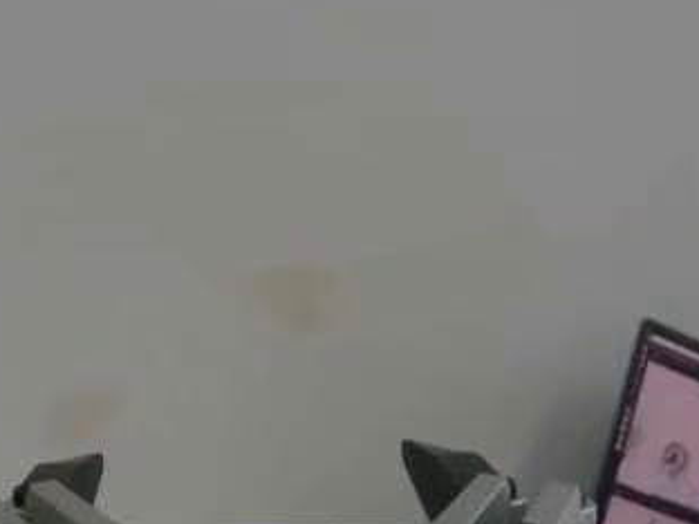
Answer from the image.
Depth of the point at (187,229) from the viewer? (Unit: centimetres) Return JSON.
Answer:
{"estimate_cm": 70.0}
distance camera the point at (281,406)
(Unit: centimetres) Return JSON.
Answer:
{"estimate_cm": 73.2}
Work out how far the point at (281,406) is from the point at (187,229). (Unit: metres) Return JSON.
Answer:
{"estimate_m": 0.199}
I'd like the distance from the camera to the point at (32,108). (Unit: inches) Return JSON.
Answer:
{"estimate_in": 25.8}
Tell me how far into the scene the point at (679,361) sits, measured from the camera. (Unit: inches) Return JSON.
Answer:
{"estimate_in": 30.6}
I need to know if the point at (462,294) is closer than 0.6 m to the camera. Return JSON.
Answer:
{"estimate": false}
